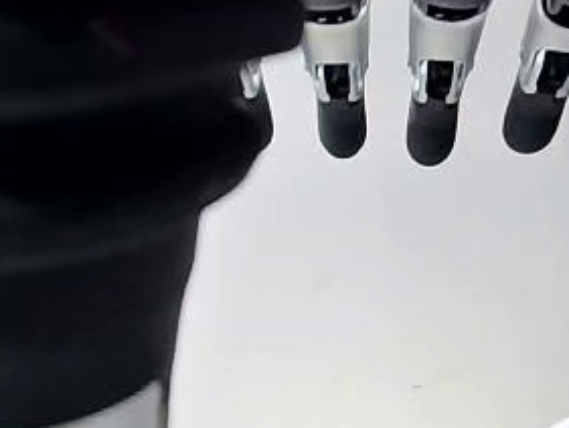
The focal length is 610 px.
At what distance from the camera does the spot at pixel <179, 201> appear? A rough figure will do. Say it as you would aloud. Six centimetres
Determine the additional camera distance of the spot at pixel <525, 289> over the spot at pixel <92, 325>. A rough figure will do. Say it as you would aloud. Fifty-six centimetres
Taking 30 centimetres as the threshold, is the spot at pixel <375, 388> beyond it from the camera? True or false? True
